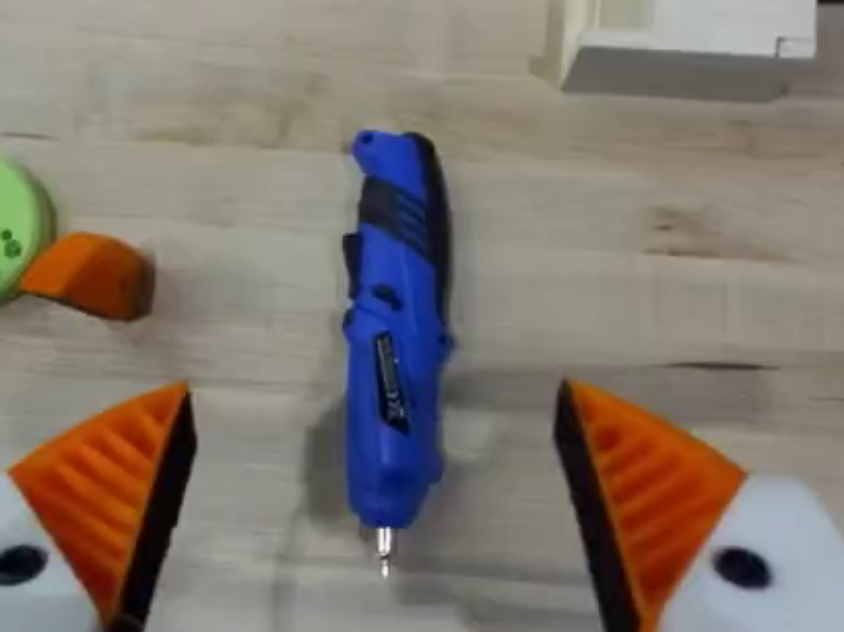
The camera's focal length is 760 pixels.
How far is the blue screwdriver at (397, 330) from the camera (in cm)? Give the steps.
True size: about 19.9 cm
Opposite edges: (397, 135), (397, 529)
Size in the image = 529 - 135 = 394 px
Distance = focal length * true size / size in the image = 760 * 19.9 / 394 = 38.4 cm
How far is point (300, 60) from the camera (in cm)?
43.0
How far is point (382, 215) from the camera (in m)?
0.384
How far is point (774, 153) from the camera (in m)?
0.412
